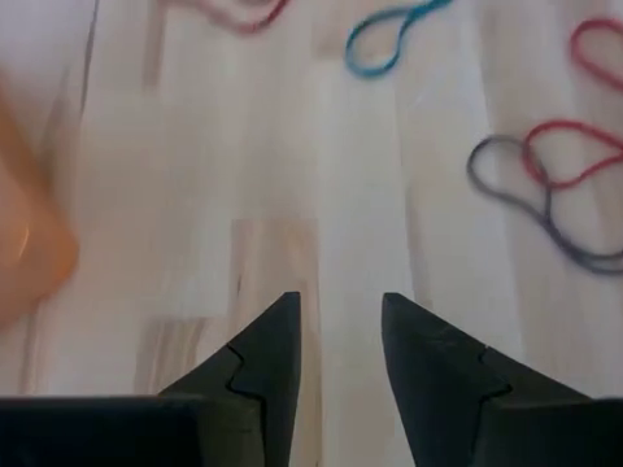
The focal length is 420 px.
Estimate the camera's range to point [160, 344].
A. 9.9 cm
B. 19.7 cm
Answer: B.
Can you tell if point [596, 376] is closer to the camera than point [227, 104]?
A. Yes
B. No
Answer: A.
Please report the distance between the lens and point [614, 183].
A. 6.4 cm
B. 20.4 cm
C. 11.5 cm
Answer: B.
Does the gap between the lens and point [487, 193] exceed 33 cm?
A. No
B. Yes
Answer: A.
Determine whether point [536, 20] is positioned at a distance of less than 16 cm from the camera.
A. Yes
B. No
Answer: B.
